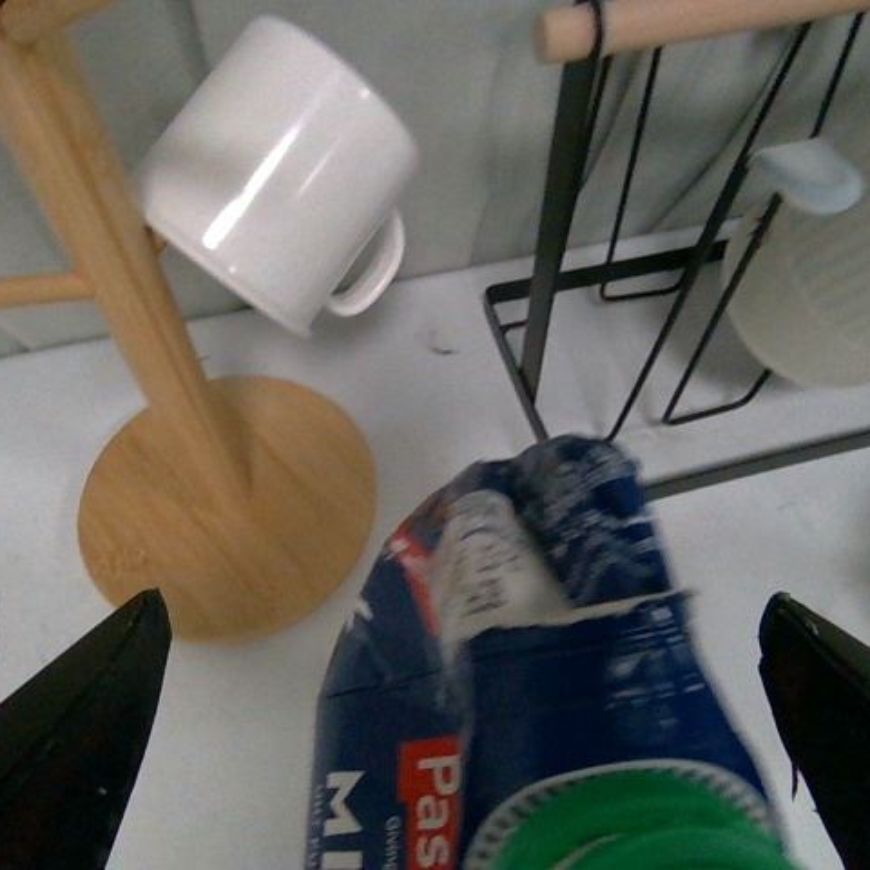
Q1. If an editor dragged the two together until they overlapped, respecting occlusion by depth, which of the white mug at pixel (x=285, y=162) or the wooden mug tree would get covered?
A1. the wooden mug tree

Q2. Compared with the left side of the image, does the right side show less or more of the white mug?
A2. less

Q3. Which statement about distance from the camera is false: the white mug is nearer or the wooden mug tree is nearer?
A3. the wooden mug tree is nearer

